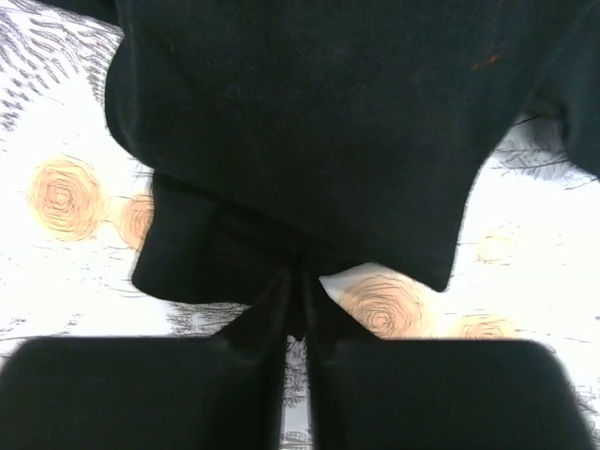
Range to the black t-shirt at pixel x=300, y=123? (Unit: mm)
113 millimeters

Need depth of point x=40, y=314 from the camera. (Unit: mm)
169 millimeters

Camera-to-point x=169, y=34 range? (Unit: mm)
110 millimeters

Let me know the depth of point x=52, y=128. (Unit: mm)
154 millimeters

Roughly how far is point x=169, y=34 from the black t-shirt at pixel x=300, y=123 in the actual scene? (Unit: mm)
48 millimeters

